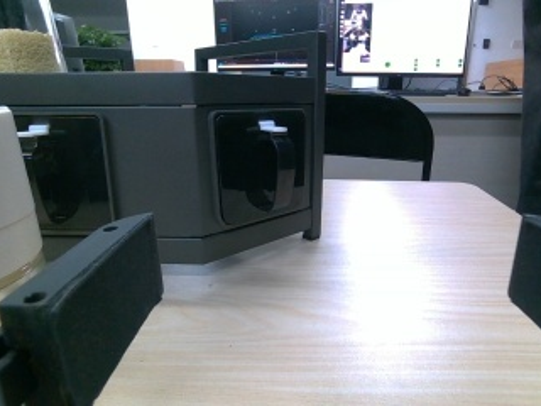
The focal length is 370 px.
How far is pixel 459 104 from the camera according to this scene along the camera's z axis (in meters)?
1.467

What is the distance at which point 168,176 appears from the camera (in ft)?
0.739

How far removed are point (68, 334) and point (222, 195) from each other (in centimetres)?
17.0

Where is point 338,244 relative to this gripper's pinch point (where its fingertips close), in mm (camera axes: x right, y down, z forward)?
(40, 28, 197)

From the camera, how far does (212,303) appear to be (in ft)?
0.733

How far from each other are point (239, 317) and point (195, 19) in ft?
13.487

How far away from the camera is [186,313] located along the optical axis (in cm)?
21.4

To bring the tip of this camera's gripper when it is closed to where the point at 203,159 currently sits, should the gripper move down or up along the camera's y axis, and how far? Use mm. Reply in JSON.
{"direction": "up", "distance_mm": 32}

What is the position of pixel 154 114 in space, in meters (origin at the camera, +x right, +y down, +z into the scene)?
(-0.066, -0.051, 0.217)

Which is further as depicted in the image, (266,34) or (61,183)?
(266,34)

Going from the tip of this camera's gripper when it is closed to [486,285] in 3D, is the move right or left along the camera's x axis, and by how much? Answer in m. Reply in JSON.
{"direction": "right", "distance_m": 0.126}

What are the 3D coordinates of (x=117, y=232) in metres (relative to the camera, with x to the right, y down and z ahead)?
(-0.034, 0.007, 0.086)

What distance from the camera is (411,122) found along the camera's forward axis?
2.916 feet

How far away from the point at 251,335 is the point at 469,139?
63.00 inches

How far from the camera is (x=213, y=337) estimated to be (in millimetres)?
190

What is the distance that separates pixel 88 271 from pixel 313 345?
13.5cm

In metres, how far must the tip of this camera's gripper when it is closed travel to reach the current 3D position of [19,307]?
0.077

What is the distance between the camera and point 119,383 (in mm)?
162

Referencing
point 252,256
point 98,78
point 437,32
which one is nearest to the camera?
point 98,78

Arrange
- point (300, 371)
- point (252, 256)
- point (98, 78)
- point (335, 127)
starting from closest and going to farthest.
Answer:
point (300, 371)
point (98, 78)
point (252, 256)
point (335, 127)

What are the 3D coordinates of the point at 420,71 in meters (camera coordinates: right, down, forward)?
(0.723, -0.633, 1.717)

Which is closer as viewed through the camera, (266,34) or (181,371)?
(181,371)

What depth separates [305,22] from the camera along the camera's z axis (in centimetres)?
181.8

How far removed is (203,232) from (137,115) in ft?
0.257

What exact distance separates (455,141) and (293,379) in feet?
5.259

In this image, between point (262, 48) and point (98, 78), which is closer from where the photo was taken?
point (98, 78)

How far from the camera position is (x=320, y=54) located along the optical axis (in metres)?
0.263
